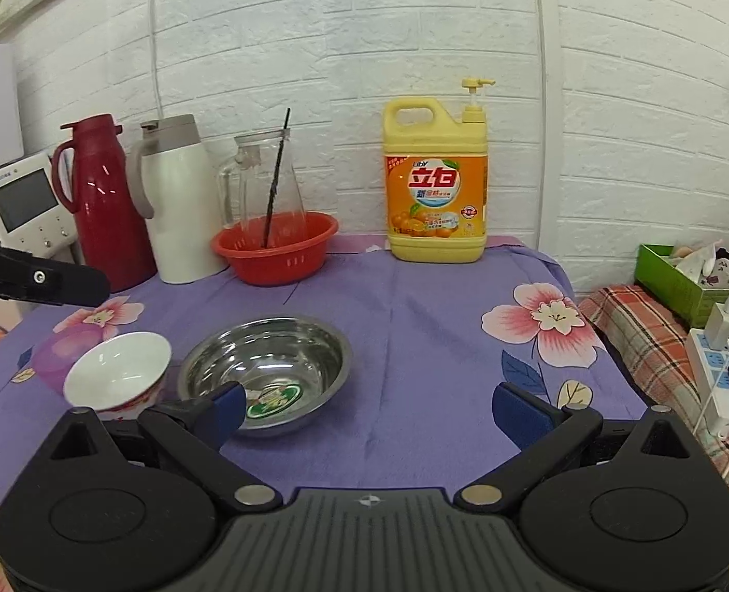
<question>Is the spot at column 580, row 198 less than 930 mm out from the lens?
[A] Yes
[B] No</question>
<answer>[A] Yes</answer>
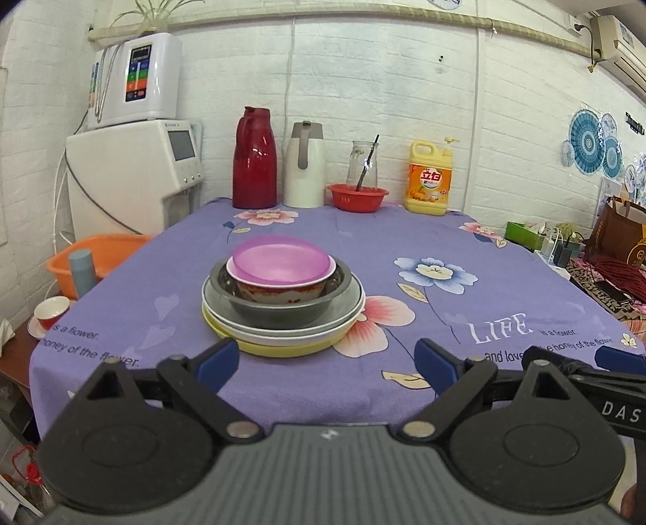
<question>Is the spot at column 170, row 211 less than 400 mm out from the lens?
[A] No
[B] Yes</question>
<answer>[A] No</answer>
